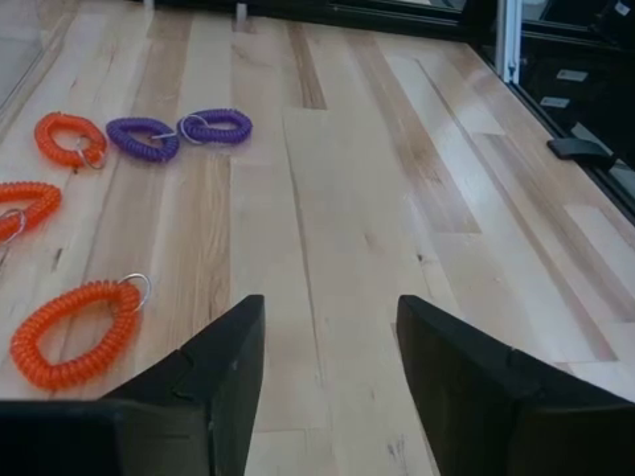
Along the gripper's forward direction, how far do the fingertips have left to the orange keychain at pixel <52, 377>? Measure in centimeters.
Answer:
6.0 centimeters.
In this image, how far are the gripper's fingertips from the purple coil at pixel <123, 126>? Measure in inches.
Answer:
10.9 inches.
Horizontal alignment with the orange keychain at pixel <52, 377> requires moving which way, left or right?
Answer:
Left.
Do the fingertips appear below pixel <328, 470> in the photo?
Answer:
No.
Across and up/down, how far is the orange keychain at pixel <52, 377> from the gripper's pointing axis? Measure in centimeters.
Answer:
11.8 centimeters left, 6.5 centimeters down.
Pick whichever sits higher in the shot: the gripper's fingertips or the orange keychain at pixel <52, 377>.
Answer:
The gripper's fingertips.
